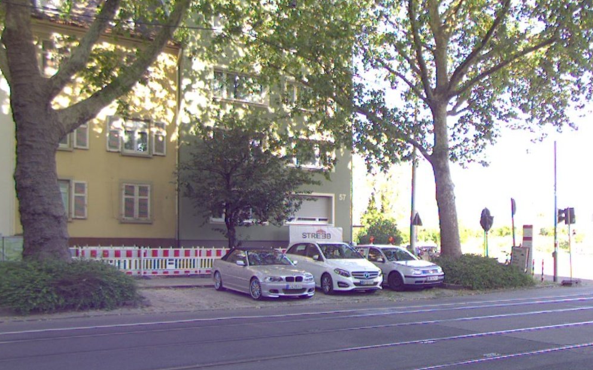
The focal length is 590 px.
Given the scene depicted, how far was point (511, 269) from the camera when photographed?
20654 mm

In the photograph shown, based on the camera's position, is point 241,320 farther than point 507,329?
Yes

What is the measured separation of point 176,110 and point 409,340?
73.5 ft

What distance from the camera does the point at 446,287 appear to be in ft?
61.2

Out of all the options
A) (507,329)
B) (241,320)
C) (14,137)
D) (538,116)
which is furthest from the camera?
(538,116)

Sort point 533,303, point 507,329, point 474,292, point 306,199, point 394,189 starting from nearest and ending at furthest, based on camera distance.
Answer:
point 507,329
point 533,303
point 474,292
point 306,199
point 394,189

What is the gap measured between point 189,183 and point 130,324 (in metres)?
17.3

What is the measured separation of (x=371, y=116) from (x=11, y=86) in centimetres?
1087

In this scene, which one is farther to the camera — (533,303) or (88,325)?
(533,303)

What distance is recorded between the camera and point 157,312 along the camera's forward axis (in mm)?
11748

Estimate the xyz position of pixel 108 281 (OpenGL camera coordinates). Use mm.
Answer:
(-4345, -2164, -13725)

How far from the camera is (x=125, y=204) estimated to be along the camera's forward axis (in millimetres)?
27214

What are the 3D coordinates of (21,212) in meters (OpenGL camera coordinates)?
(-6.55, -0.66, -14.40)

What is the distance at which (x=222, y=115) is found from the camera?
25.8 meters

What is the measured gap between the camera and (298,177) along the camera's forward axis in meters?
26.5

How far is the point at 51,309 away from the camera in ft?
41.7

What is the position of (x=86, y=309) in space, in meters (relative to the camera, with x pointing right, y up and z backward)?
(-4.58, -2.63, -12.95)

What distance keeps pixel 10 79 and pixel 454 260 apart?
14.6 m

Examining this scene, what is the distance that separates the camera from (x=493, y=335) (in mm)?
8389

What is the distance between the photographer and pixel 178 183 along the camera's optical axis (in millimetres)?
28296

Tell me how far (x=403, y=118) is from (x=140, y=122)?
13.2 meters

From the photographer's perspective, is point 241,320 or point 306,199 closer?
point 241,320

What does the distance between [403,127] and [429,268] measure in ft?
18.6
